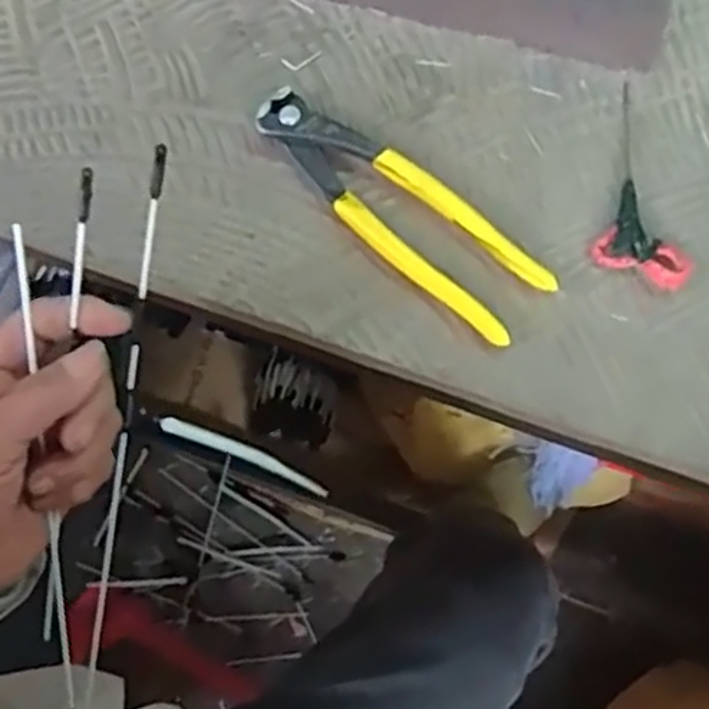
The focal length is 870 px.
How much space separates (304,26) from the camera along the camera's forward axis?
46.4 centimetres

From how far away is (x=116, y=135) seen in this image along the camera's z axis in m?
0.44

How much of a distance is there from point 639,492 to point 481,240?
2.720 ft

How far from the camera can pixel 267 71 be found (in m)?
0.46

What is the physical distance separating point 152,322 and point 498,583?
611 millimetres

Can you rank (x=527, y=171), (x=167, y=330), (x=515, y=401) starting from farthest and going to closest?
(x=167, y=330) → (x=527, y=171) → (x=515, y=401)

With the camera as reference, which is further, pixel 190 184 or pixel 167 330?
pixel 167 330

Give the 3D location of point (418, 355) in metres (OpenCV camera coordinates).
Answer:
(0.030, 0.000, 0.407)

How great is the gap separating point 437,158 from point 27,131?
20.8cm

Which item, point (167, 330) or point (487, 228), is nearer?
point (487, 228)

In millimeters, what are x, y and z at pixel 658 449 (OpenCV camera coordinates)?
(139, 44, 403)

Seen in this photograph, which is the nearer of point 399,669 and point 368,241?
point 368,241

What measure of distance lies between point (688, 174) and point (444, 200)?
0.13 m

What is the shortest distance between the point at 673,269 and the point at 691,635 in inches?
33.33

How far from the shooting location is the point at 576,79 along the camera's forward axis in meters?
0.47

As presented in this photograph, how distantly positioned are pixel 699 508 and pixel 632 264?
80.8cm

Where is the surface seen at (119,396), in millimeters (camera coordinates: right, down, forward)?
(-96, 17, 352)

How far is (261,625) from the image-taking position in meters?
1.12

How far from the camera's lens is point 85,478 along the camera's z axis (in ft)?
1.13

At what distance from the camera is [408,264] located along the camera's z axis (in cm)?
41.5

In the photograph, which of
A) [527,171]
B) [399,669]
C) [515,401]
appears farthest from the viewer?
[399,669]

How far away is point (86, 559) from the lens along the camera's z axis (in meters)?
1.18

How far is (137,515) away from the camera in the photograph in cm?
115.6
